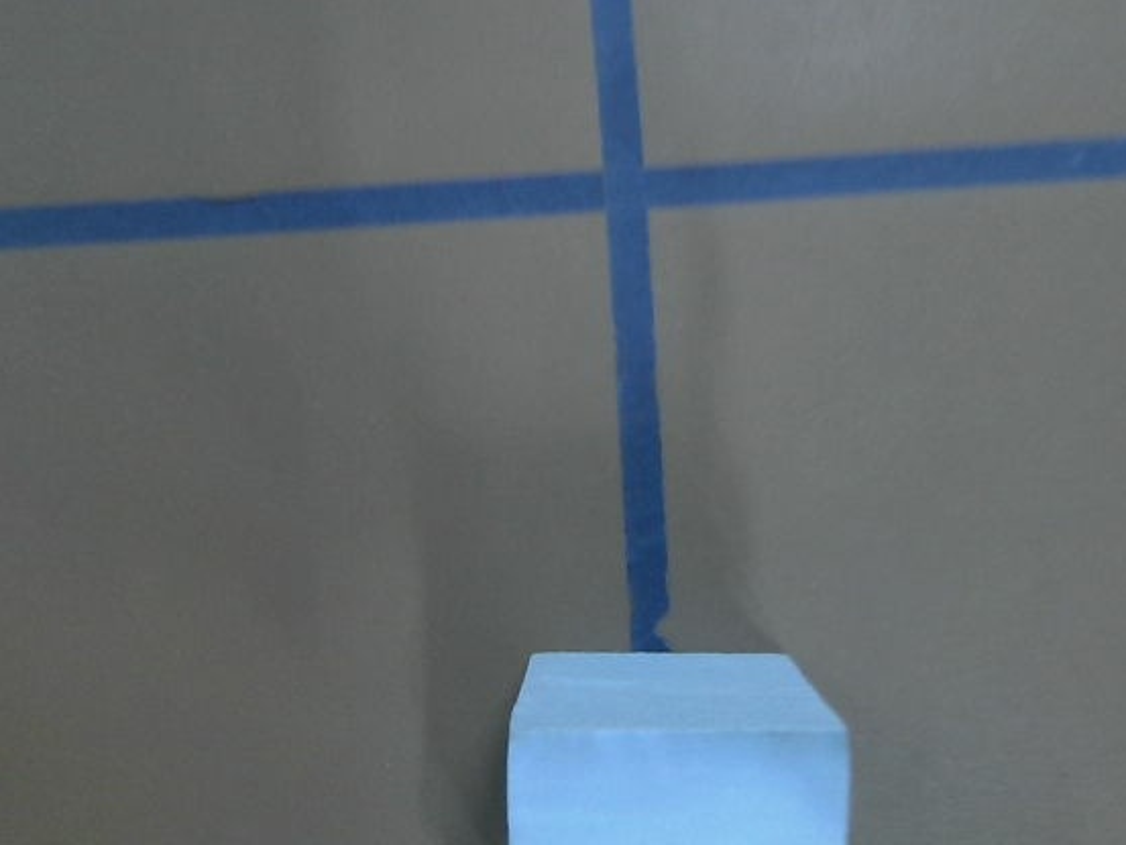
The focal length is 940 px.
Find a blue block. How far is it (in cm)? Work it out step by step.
Position in the image: (632, 748)
Opposite edges: (510, 749), (848, 749)
Span in the image = 848 - 510 = 338 px
True span ≈ 5.7 cm
Depth = focal length × true span / span in the image = 940 × 5.7 / 338 = 15.9 cm
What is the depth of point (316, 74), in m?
0.228
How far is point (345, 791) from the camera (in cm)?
21.9
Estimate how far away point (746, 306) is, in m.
0.225
